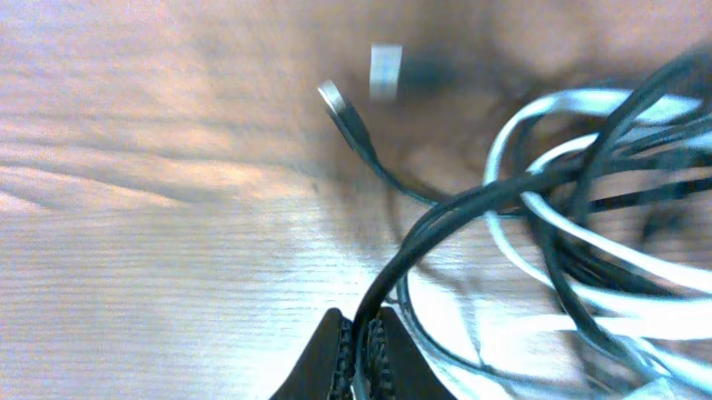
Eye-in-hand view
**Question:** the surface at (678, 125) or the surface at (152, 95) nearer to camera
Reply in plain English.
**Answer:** Looks like the surface at (678, 125).

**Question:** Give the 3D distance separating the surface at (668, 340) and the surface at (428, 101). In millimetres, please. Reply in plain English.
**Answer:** The distance is about 145 millimetres.

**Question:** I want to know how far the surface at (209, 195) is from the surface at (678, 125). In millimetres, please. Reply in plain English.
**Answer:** roughly 207 millimetres

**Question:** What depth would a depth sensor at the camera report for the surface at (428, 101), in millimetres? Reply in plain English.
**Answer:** It's about 161 millimetres away.

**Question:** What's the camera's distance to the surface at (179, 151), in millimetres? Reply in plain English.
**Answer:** The depth is 172 millimetres.

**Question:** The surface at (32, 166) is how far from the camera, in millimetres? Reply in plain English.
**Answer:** The depth is 179 millimetres.

